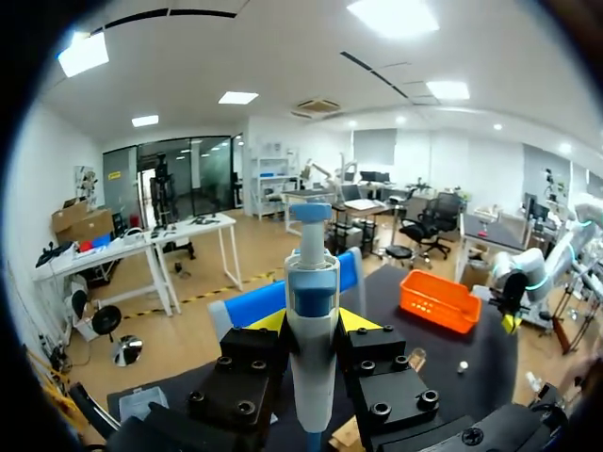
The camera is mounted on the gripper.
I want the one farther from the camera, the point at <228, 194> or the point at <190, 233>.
point at <228, 194>
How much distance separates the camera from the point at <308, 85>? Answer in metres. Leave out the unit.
2.55
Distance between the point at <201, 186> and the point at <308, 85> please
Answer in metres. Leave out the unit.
4.00
